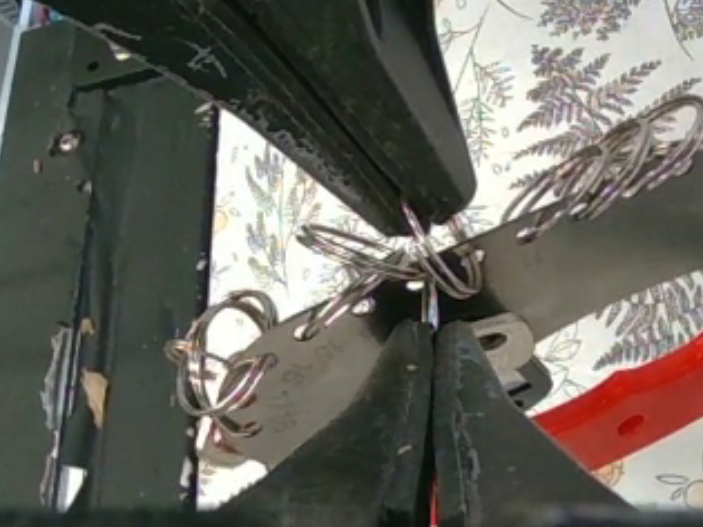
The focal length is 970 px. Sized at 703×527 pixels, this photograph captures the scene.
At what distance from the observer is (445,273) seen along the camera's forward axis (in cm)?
16.2

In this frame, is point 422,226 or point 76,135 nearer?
point 422,226

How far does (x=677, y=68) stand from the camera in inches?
14.34

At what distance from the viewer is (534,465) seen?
8.8 cm

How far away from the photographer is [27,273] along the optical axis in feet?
1.502

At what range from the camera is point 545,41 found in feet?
1.292

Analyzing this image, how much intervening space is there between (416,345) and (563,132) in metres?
0.263

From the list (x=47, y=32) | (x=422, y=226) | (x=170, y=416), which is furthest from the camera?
(x=47, y=32)

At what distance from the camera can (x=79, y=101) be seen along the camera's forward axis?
487mm

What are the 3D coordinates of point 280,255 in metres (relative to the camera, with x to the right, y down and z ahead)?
(-0.029, -0.004, 0.408)

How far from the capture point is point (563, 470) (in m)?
0.087

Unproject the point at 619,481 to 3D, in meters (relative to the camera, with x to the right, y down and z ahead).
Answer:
(0.090, 0.073, 0.318)

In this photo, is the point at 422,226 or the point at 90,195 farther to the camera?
the point at 90,195

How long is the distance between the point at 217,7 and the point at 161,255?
1.067 feet

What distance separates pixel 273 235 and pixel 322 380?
0.243m

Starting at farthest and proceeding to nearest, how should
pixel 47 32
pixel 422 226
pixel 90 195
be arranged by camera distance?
pixel 47 32, pixel 90 195, pixel 422 226

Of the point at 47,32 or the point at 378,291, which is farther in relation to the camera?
the point at 47,32

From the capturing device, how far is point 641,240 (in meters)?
0.169

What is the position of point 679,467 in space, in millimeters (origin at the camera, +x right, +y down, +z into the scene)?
(108, 67, 311)

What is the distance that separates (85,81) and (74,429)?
17.5cm

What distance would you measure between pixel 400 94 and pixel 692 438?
226 millimetres

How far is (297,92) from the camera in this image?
0.419 ft

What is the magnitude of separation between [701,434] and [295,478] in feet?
0.846
